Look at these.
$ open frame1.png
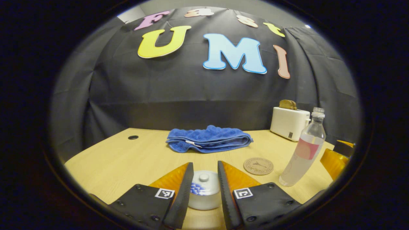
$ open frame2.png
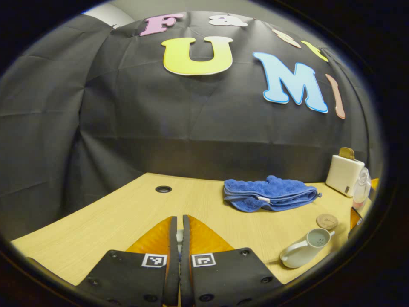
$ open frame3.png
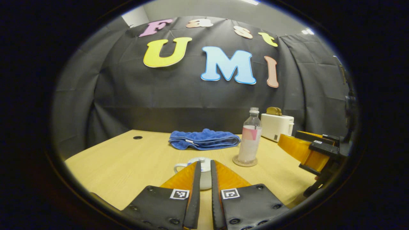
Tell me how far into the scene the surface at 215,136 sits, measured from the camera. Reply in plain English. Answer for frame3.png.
20.9 in.
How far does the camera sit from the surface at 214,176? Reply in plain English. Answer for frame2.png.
The surface at 214,176 sits about 22.7 in away.
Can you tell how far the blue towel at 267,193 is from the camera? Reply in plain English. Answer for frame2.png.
Estimated at 15.7 in.
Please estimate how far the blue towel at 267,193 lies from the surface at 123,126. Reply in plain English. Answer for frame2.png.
Best guess: 26.1 in.
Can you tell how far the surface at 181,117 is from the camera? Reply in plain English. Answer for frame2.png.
Maybe 20.5 in.
